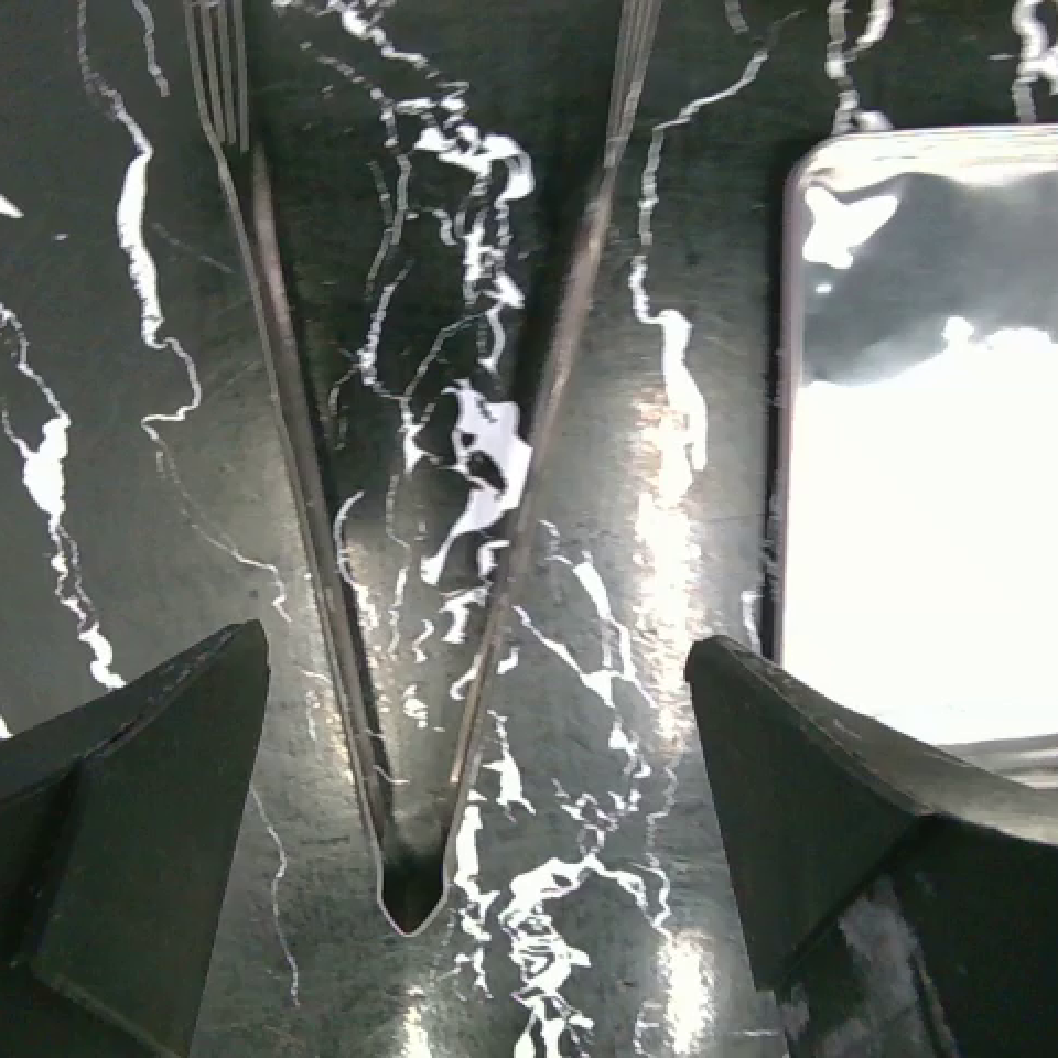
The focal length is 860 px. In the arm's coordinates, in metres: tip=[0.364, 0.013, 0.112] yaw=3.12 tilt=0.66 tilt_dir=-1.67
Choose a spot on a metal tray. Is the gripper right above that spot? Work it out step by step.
Metal tray: pixel (988, 373)
Going straight down, the gripper lands at: (465, 530)
Error right in the image: about 0.148 m
Error up in the image: about 0.046 m
Image right, in the arm's axes = (cos(yaw), sin(yaw)) = (cos(3.12), sin(3.12)) = (-1.000, 0.022)
Image up, in the arm's axes = (-sin(yaw), cos(yaw)) = (-0.022, -1.000)
Move = error right * image right + error up * image up = 0.148 * (-1.000, 0.022) + 0.046 * (-0.022, -1.000) = (-0.149, -0.043) m
Target = tip + move = (0.364, 0.013) + (-0.149, -0.043) = (0.215, -0.030) m
Distance to move = sqrt((-0.149)^2 + (-0.043)^2) = 0.155 m
Lined up (within 0.02 m)? 0.155 >= 0.02, so no
